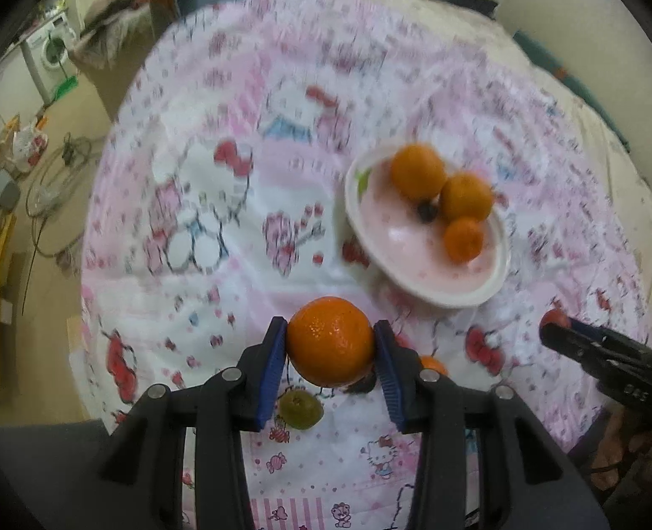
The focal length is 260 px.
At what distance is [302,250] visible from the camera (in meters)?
0.212

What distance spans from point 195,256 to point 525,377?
33.6 cm

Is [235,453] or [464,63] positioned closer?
[235,453]

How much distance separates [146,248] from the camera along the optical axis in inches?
7.07

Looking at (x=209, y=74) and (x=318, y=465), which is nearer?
(x=318, y=465)

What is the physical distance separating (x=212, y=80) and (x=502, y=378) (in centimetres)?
47.0

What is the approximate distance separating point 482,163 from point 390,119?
0.153m

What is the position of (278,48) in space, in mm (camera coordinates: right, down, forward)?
(-70, -308, 271)

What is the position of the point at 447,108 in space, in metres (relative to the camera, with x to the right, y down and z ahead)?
(0.204, -0.263, 0.343)

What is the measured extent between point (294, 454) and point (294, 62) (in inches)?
17.77

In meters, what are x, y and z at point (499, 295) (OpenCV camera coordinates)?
(0.186, 0.033, 0.232)

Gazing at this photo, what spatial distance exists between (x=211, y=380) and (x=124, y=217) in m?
0.229

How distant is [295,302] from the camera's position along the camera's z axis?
0.651ft

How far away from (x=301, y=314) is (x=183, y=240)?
0.419ft

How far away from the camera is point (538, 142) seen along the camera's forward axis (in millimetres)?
338

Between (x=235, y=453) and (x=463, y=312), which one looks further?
(x=463, y=312)

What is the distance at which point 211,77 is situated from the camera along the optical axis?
0.240m

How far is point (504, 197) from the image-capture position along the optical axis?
28.7 centimetres

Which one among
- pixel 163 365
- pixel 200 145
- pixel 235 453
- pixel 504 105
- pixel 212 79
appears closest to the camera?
pixel 235 453

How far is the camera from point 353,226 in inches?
8.14

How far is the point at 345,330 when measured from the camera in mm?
105

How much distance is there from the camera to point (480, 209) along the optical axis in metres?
0.232

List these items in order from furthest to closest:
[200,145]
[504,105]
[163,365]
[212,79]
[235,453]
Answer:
[504,105] → [212,79] → [200,145] → [163,365] → [235,453]
